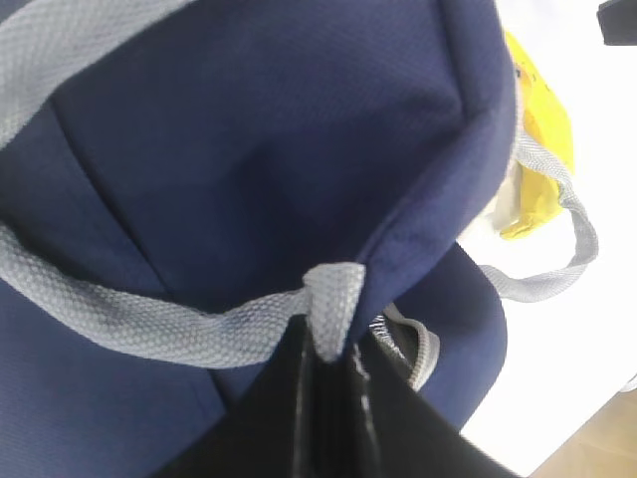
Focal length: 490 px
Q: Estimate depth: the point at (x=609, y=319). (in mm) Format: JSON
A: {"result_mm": 442}
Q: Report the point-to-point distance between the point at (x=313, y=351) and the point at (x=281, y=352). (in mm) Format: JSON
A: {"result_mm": 6}
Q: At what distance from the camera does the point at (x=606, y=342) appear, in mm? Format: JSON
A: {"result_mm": 438}
